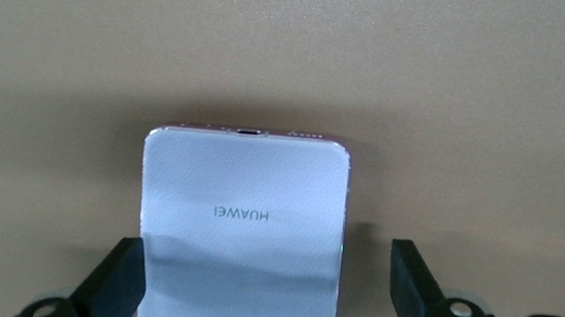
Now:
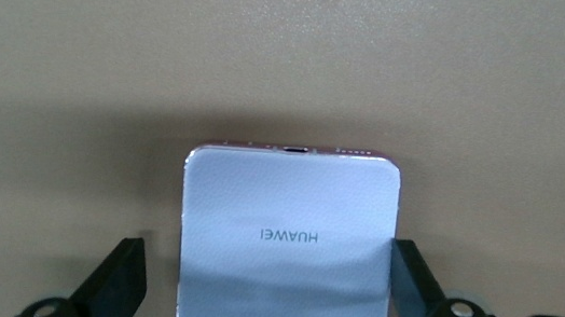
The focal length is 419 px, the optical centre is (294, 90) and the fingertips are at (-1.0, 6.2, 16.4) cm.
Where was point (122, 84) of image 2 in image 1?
[89, 68]
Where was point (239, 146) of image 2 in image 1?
[196, 127]
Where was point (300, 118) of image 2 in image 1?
[260, 102]
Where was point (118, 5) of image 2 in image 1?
out of view
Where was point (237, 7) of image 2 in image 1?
out of view
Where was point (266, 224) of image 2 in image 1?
[219, 202]
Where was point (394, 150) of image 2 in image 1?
[350, 134]
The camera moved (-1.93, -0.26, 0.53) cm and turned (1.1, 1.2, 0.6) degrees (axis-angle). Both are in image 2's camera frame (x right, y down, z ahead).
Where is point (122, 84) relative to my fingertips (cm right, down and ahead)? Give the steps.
Same point in image 1: (89, 68)
Lens distortion: small
Corrected for the turn = (89, 68) rotated by (-1.1, -1.2, -0.6) degrees = (78, 78)
Shift in x = 78 - 122 = -44 px
Pixels from centre = 78 - 294 = -216 px
Depth = (focal length · move right - pixels from centre · move ahead) / shift = (419 · (-1.93) - (-216) · 0.53) / (-44) = (-808.67 - (-114.48)) / (-44) = -694.19 / (-44) = 15.8 cm
Right of the camera = (x - centre x) · depth / focal length = (122 - 294) · 15.8 / 419 = -6.5 cm
Down from the camera = (y - centre y) · depth / focal length = (84 - 90) · 15.8 / 419 = -0.2 cm
Offset = (right, down, depth) - fingertips = (-6.5, -0.2, 15.8) - (-1.0, 6.2, 16.4) = (-5.5, -6.4, -0.6) cm
Between the fingers? no
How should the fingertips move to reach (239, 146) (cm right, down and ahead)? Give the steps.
Same point in image 1: (196, 127)
Lens distortion: small
Corrected for the turn = (196, 127) rotated by (-1.1, -1.2, -0.6) degrees = (187, 136)
Shift in x = 187 - 239 = -52 px
Pixels from centre = 187 - 294 = -107 px
Depth = (focal length · move right - pixels from centre · move ahead) / shift = (419 · (-1.93) - (-107) · 0.53) / (-52) = (-808.67 - (-56.71)) / (-52) = -751.96 / (-52) = 14.5 cm
Right of the camera = (x - centre x) · depth / focal length = (239 - 294) · 14.5 / 419 = -1.9 cm
Down from the camera = (y - centre y) · depth / focal length = (146 - 90) · 14.5 / 419 = 1.9 cm
Offset = (right, down, depth) - fingertips = (-1.9, 1.9, 14.5) - (-1.0, 6.2, 16.4) = (-0.9, -4.3, -1.9) cm
Between the fingers? no
